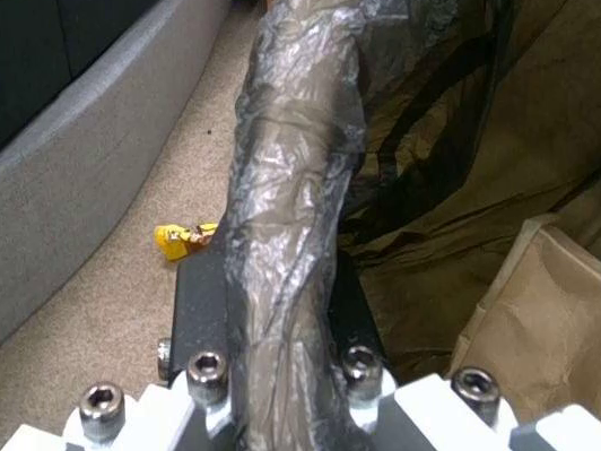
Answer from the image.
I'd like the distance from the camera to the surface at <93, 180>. Approximately 28.1 in.
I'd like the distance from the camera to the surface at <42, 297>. Approximately 27.0 in.
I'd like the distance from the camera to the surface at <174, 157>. Approximately 35.6 in.
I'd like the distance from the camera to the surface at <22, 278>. Approximately 25.2 in.
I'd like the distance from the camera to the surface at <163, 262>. Approximately 29.5 in.
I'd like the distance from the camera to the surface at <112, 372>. Approximately 24.6 in.
